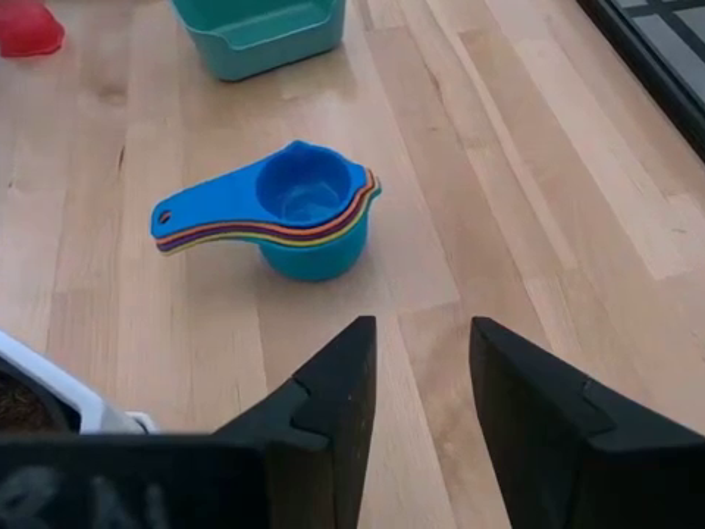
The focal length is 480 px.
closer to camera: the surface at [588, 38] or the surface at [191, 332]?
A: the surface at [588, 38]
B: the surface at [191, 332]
B
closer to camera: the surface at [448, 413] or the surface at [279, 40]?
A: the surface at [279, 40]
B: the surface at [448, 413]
B
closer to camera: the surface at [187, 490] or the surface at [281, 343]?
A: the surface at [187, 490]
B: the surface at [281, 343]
A
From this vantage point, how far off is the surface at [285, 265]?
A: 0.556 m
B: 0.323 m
B
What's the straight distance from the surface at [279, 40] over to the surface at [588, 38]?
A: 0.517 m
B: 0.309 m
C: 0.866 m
B
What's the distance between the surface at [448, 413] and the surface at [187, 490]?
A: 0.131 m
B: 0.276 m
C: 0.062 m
B
